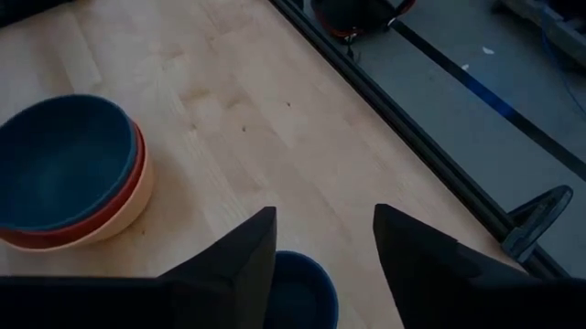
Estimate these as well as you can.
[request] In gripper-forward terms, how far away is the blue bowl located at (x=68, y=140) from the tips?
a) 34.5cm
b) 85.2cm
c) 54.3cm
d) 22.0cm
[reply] d) 22.0cm
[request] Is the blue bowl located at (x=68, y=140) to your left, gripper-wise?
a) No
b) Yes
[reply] b) Yes
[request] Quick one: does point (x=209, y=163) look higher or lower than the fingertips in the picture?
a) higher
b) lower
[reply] a) higher
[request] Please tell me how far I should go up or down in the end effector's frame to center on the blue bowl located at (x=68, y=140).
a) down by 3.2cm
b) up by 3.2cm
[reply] a) down by 3.2cm
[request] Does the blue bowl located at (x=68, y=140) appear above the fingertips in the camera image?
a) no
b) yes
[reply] b) yes
